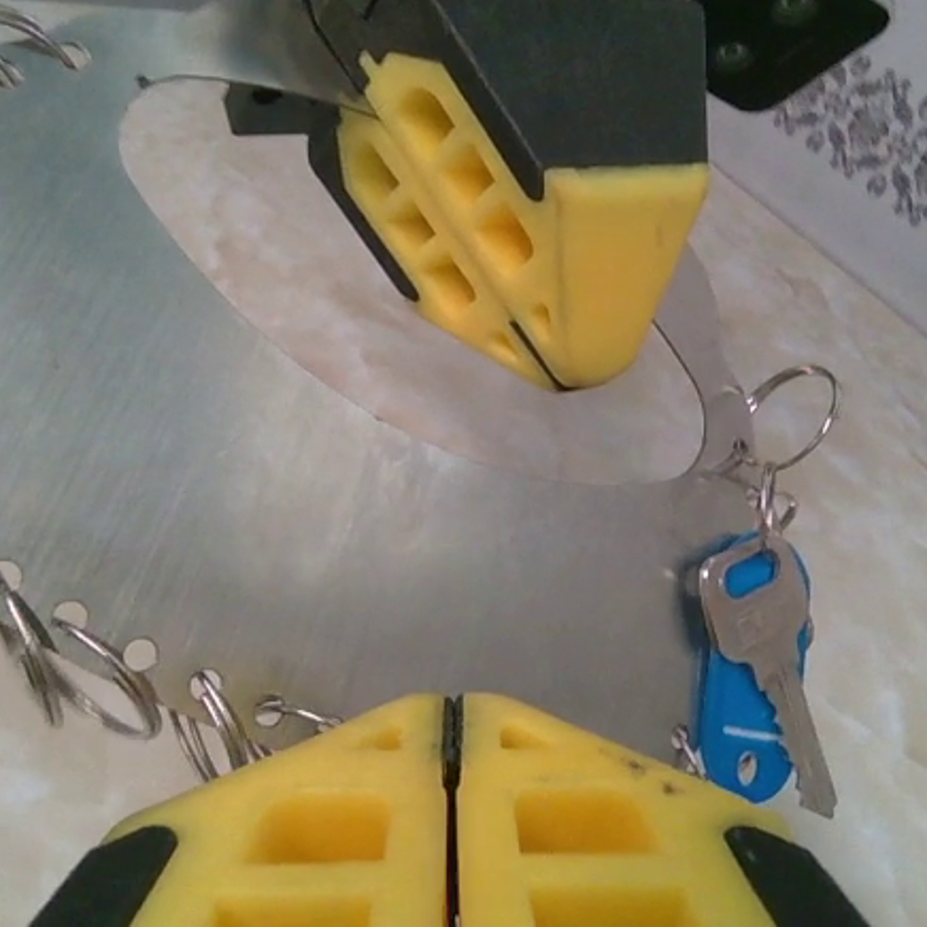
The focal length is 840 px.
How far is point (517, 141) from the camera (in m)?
0.122
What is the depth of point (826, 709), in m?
0.288
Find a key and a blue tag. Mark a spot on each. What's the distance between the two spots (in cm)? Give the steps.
Key: at (755, 628), depth ≈ 15.5 cm
Blue tag: at (736, 734), depth ≈ 15.0 cm
Gap in the image plane ≈ 1.9 cm
Depth gap = 15.5 - 15.0 = 0.5 cm
Distance = √(gap in the image plane² + depth gap²) = √(1.9² + 0.5²) = 2.0 cm
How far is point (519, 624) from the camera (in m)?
0.135
